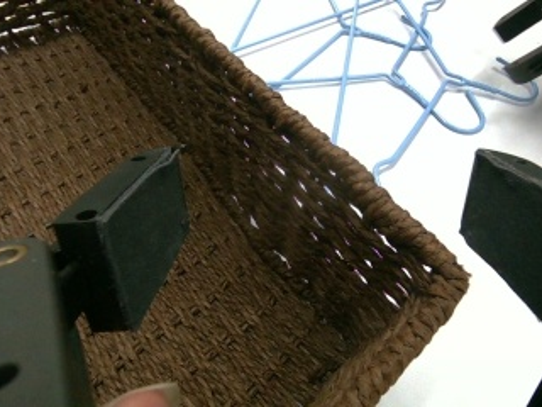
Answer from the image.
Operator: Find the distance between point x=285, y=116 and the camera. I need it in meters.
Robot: 0.142 meters
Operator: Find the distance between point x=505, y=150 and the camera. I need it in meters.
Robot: 0.307 meters
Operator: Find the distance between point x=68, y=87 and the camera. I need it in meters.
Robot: 0.307 meters
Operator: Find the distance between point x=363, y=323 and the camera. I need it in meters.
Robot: 0.172 meters
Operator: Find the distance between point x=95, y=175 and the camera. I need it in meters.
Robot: 0.262 meters
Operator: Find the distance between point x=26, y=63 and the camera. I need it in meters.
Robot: 0.318 meters
